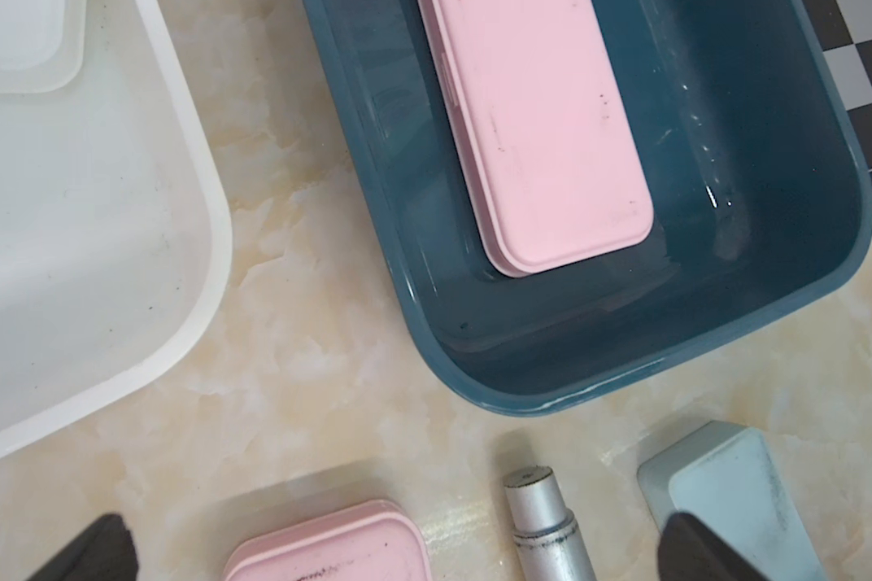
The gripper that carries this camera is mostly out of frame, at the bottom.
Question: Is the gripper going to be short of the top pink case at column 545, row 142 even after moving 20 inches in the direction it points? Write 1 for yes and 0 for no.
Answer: 0

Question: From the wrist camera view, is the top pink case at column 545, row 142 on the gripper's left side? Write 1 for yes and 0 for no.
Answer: 0

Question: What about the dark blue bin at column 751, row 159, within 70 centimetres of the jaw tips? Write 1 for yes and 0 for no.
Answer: 1

